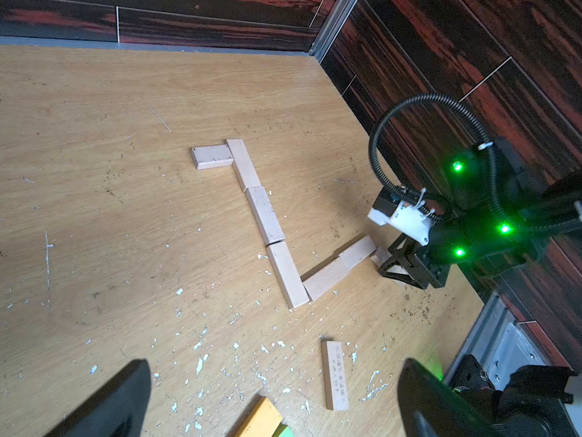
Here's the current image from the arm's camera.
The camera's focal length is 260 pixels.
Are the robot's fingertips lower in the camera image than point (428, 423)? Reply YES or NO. NO.
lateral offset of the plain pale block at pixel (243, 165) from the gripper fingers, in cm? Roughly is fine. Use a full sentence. The left/right displacement of the plain pale block at pixel (243, 165) relative to the tool tip is 4 centimetres to the left.
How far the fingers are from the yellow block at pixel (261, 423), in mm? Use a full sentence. Measured at the fingertips, my distance to the yellow block at pixel (261, 423) is 233 millimetres.
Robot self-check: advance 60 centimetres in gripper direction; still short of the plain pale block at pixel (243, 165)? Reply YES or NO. NO
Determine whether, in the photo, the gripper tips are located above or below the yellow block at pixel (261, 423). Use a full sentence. In the photo, the gripper tips are above the yellow block at pixel (261, 423).
